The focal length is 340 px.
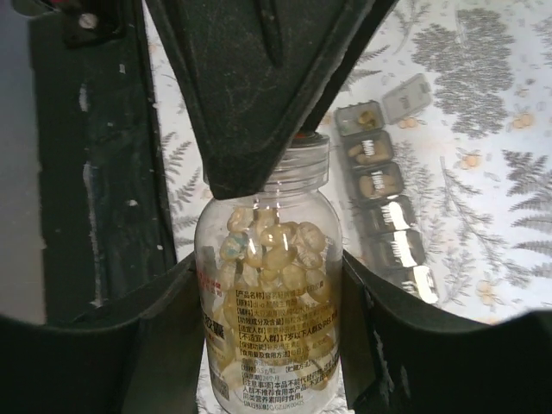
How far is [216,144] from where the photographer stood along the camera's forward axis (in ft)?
0.267

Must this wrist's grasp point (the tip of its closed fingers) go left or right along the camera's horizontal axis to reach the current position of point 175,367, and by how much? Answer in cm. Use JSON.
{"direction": "left", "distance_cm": 2.6}

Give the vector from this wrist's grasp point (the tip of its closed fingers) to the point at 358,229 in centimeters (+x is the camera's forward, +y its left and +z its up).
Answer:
(13.8, -7.1, 0.3)

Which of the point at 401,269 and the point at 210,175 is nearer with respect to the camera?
the point at 210,175

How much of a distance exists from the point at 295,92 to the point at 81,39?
1.297 ft

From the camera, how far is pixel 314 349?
10.6 cm

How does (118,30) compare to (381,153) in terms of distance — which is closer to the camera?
(381,153)

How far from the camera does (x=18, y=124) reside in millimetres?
355

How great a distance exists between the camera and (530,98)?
0.959 feet

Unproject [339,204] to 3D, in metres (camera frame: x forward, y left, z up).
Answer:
(0.294, -0.055, 0.005)

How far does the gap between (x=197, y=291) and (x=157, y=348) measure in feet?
0.122

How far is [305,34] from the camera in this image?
7.0 centimetres

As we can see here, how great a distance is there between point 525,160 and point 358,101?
0.491ft

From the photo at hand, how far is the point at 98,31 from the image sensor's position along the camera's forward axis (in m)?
0.362

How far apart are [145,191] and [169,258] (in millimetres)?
70

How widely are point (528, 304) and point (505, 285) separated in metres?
0.020

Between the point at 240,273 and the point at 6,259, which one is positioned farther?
the point at 6,259

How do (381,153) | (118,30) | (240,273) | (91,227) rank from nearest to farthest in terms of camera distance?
(240,273)
(381,153)
(91,227)
(118,30)

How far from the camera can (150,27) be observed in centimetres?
36.0

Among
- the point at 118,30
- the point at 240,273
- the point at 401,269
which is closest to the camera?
the point at 240,273

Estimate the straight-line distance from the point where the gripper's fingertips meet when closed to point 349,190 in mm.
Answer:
164

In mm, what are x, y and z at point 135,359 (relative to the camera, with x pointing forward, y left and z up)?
(66, 28, -29)

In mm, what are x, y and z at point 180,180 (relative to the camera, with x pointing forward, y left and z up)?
(317, 89, 28)

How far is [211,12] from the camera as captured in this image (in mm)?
71

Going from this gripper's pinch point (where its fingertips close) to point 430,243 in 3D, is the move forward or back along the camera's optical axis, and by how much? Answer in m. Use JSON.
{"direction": "forward", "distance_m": 0.128}

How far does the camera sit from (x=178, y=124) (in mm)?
330

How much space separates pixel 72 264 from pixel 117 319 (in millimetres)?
288
